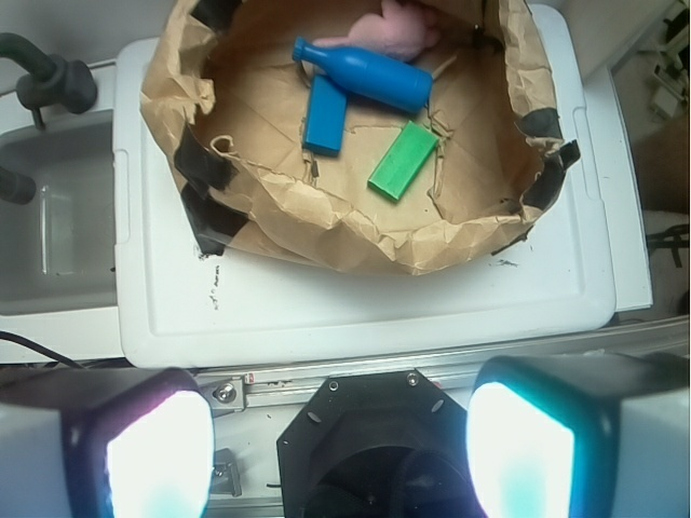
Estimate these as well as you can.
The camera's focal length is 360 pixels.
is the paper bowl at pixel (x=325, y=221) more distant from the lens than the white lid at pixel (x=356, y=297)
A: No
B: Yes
A
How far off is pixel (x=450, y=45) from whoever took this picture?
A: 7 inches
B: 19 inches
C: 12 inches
C
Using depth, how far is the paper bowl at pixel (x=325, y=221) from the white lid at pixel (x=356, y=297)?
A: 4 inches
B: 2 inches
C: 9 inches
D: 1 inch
A
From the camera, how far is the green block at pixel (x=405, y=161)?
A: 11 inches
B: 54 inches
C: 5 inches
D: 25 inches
A
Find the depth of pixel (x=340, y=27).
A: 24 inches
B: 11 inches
B
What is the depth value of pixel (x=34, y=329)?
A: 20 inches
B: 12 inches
B
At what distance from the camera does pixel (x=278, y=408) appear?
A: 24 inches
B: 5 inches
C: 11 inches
C
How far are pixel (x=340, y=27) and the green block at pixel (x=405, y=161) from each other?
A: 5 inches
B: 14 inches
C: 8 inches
A
